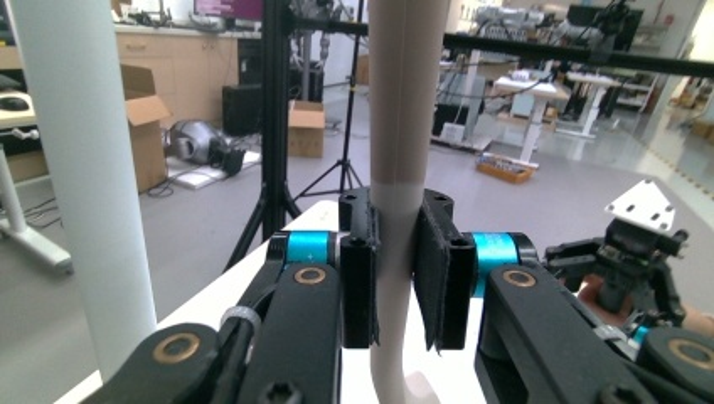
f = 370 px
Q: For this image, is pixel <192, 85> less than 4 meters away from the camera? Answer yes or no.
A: Yes
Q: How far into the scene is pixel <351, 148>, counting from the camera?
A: 328 centimeters
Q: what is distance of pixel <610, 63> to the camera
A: 97 centimeters
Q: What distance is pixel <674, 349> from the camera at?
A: 5 centimeters
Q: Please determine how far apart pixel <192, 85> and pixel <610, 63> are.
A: 288 centimeters
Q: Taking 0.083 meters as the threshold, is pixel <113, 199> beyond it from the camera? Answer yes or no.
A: Yes
